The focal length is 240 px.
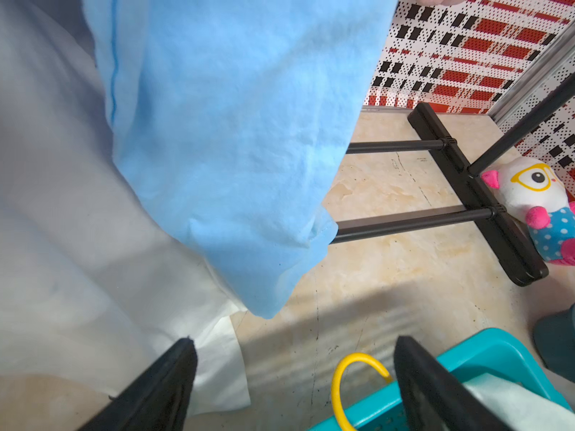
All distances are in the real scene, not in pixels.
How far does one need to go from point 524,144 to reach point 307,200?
80.2cm

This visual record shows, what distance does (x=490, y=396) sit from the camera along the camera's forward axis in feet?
0.749

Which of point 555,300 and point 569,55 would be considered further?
point 569,55

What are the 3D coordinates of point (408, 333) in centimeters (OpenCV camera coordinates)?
(16.1, 14.7, 32.0)

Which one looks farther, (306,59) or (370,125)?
(370,125)

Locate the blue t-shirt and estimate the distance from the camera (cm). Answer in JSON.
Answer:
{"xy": [224, 149], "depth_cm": 12.8}

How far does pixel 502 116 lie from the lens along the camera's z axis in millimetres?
664

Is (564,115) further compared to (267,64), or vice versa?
(564,115)

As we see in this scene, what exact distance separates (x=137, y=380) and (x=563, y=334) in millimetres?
470

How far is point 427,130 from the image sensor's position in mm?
517

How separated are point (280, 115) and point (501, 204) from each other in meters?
0.484

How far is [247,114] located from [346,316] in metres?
0.282

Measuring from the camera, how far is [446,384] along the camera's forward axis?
0.216 ft

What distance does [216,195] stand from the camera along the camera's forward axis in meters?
0.160

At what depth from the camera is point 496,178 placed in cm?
44.8

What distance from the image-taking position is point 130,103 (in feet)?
0.258

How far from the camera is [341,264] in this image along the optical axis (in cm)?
35.2

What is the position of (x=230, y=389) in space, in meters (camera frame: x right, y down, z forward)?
(-0.058, 0.168, 0.252)
